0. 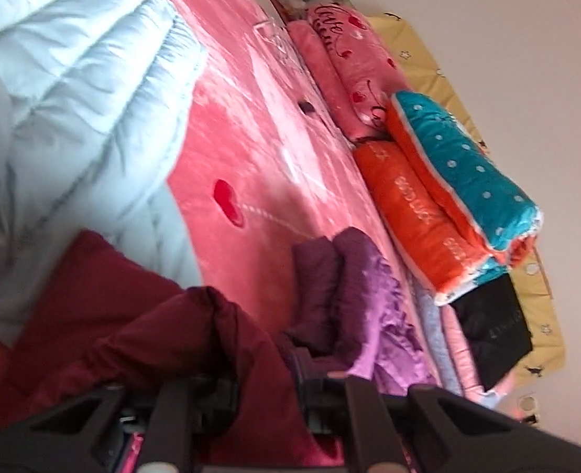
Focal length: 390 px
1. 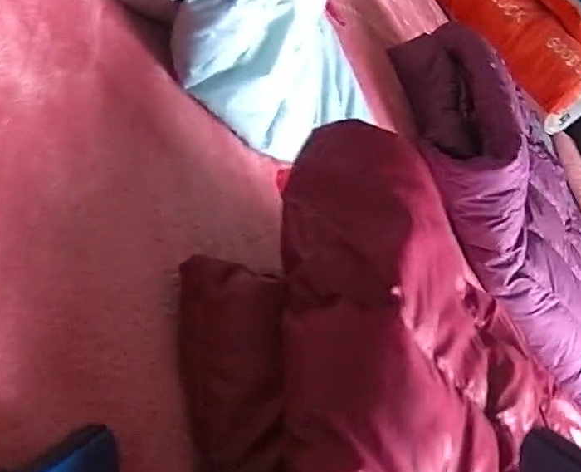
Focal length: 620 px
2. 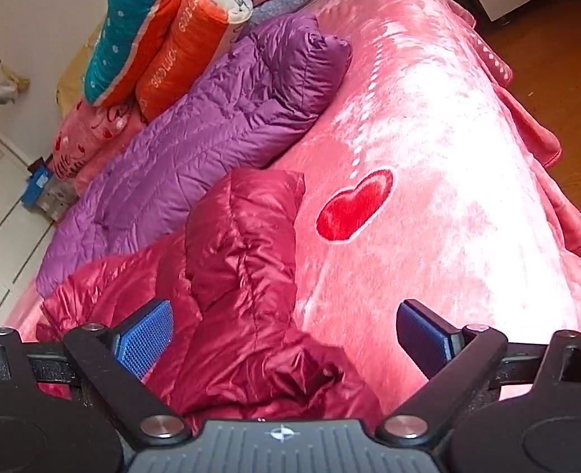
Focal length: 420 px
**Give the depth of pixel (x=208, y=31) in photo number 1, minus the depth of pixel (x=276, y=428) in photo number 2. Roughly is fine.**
16 centimeters

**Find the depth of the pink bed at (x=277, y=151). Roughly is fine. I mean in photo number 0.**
62 centimeters

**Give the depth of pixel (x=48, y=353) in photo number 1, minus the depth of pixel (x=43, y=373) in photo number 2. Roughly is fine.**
5 centimeters

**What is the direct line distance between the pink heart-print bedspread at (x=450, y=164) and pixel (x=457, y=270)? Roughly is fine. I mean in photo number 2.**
9 centimeters

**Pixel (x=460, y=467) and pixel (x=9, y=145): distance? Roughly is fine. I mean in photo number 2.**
312 centimeters

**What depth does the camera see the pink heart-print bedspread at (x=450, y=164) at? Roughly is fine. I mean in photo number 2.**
26 centimeters

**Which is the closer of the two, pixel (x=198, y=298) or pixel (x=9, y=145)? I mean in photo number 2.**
pixel (x=198, y=298)

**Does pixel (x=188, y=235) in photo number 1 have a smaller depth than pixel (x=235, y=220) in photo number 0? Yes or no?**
yes

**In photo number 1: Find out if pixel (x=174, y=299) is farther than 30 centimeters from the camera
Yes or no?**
no

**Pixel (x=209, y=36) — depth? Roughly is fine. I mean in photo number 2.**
108 centimeters

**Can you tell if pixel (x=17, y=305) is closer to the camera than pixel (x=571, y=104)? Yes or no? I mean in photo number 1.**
yes

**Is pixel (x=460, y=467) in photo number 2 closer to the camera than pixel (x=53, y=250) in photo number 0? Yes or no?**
yes

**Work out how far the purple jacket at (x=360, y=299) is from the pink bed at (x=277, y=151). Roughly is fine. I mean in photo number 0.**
32 centimeters

